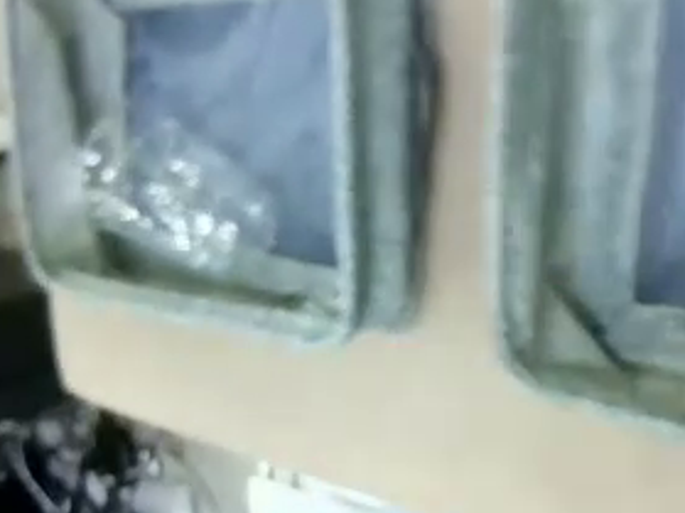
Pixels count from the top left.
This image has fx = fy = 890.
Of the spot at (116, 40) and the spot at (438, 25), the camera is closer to the spot at (438, 25).
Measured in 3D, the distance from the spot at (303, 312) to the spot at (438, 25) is 17 cm.
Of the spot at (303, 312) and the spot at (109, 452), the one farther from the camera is the spot at (109, 452).
